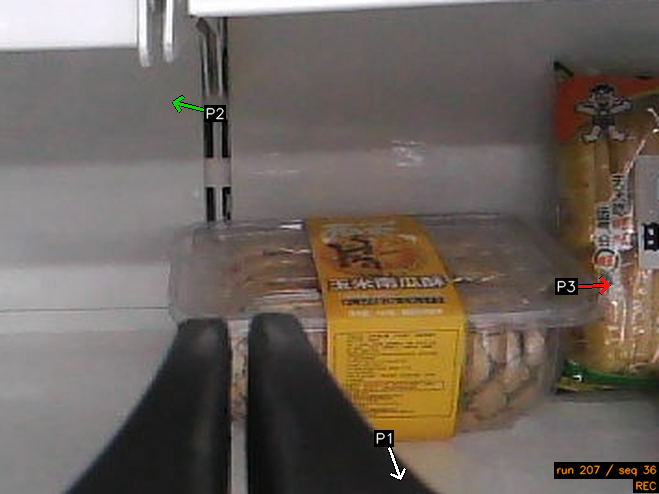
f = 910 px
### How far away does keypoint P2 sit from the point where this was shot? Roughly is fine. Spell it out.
Sixty-two centimetres.

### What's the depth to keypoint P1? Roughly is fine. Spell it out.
Eight centimetres.

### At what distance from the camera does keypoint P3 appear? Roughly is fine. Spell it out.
Fifty-nine centimetres.

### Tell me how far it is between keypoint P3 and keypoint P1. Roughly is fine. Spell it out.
Fifty-three centimetres.

